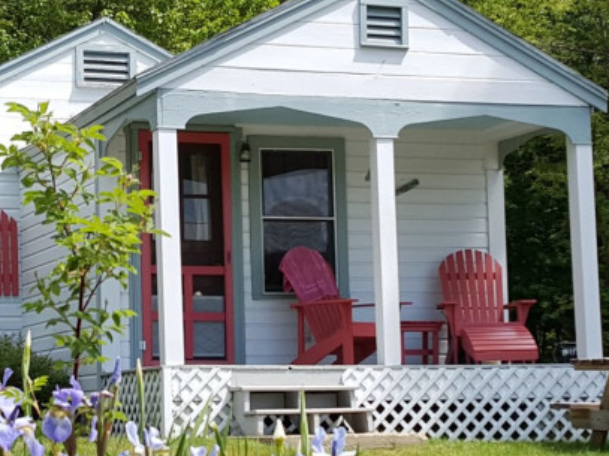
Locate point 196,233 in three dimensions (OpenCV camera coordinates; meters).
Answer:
(-1.12, 0.06, 14.29)

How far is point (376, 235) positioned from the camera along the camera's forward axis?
42.8ft

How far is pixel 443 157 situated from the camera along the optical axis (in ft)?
51.0

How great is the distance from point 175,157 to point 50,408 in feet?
33.7

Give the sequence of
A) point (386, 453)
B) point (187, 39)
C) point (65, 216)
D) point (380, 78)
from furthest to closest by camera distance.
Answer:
point (187, 39), point (380, 78), point (386, 453), point (65, 216)

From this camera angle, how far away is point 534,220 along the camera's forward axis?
2869 centimetres

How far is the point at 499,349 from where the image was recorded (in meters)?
13.3

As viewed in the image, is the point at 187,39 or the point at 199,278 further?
the point at 187,39

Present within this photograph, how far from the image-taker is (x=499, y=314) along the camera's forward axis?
562 inches

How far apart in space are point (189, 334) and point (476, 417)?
317cm

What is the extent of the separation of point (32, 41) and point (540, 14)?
9.14 meters

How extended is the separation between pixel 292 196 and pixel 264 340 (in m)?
1.61

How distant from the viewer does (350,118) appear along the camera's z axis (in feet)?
42.7

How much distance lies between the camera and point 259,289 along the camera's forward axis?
14497 mm

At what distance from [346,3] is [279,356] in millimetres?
3781

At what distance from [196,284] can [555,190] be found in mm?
12810

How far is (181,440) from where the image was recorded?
248 centimetres

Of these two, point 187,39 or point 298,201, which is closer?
point 298,201

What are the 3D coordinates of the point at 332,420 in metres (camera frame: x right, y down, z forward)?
(0.26, 1.79, 12.76)

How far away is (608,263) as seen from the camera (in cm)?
2711

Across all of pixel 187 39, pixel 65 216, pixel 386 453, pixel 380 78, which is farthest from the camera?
pixel 187 39

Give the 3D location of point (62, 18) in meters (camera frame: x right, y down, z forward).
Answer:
(-4.28, -3.70, 24.39)

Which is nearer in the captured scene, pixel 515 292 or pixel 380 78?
pixel 380 78
